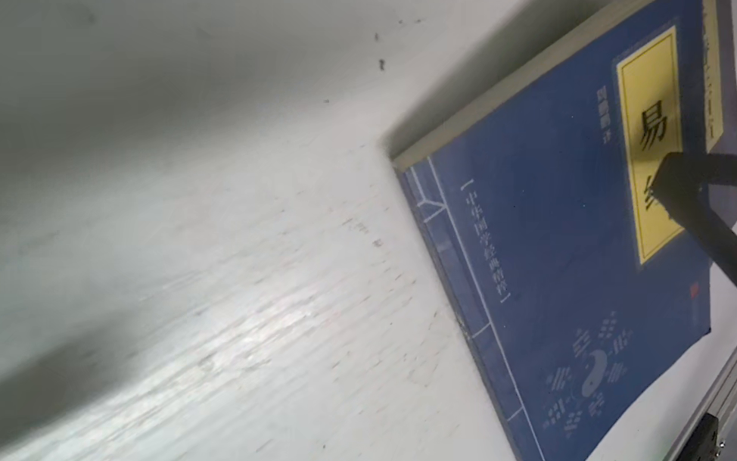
Operator: Where along the depth axis is the spot at pixel <262, 18>, counting from the camera (centimetres)? Format: JSON
Robot: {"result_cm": 11.6}
Operator: Depth check: which is nearer the camera, the spot at pixel <298, 263> or the spot at pixel <80, 215>? Format: JSON
Robot: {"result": "spot at pixel <80, 215>"}
Operator: How far is the spot at pixel <80, 215> away from the spot at pixel <368, 127> (centimetres)? Format: JSON
Robot: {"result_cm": 6.5}
Operator: Give the depth of the spot at pixel <692, 434> relative to the camera. [centimetres] Format: JSON
Robot: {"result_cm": 38.8}
Operator: Is the spot at pixel <547, 372> more distant from the camera than 9 cm? Format: JSON
Robot: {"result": true}
